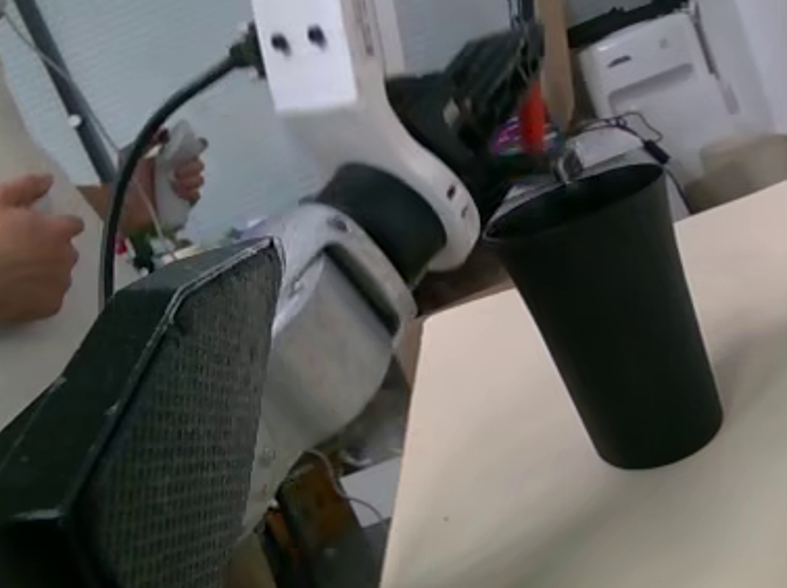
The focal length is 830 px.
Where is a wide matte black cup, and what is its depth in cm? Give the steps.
Position in the image: (610, 322)
Edges: (542, 334), (692, 298)
Size in the image = √((692 − 542)² + (334 − 298)²) = 154 px
Actual size ≈ 6.3 cm
Depth = focal length × actual size / size in the image = 830 × 6.3 / 154 = 34.0 cm
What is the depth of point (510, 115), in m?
0.308
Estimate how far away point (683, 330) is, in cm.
33.3
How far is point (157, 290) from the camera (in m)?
0.074
